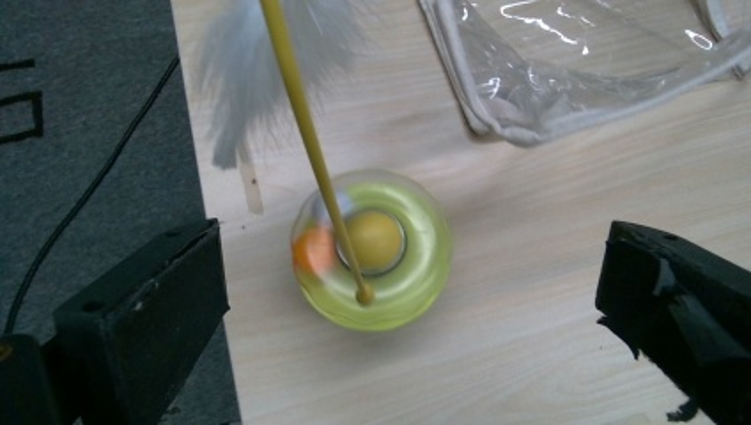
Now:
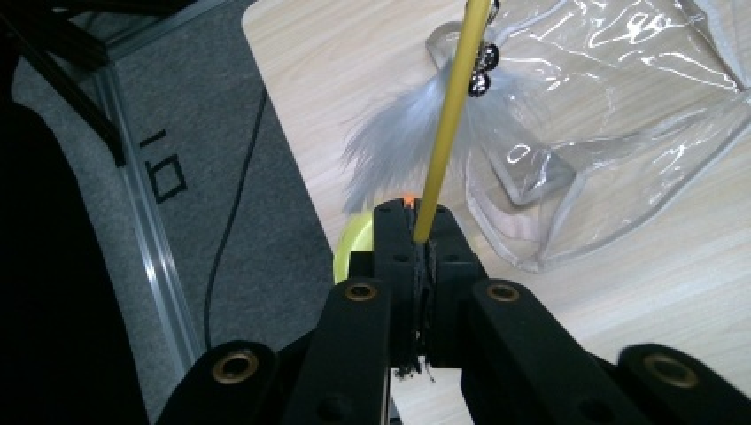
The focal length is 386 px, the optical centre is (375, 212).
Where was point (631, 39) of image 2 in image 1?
out of view
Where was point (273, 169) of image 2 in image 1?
[168, 137]
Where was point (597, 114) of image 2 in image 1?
[582, 52]
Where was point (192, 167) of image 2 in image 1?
[58, 112]
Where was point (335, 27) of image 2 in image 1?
out of view
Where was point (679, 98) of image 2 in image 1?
[668, 57]
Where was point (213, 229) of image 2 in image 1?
[65, 192]
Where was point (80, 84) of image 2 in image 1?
out of view
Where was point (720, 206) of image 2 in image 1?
[707, 184]
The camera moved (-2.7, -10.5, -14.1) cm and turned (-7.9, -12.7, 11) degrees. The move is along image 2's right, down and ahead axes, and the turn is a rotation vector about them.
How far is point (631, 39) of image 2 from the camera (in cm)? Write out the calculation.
Same point in image 1: out of view, so can't triangulate
Estimated depth ≈ 39.0 cm
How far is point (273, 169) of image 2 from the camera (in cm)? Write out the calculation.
Same point in image 1: (168, 137)
Lens distortion: small
Corrected for the turn = (168, 137) rotated by (7.9, 12.7, -11) degrees = (249, 121)
Parallax in y = 121 - 169 = -48 px
Pixels from centre = 121 - 212 = -91 px
Depth = (focal length · move down - pixels from centre · move ahead) / parallax = (386 · (-10.5) - (-91) · (-14.1)) / (-48) = (-4053 - 1283.1) / (-48) = -5336.1 / (-48) = 111.2 cm
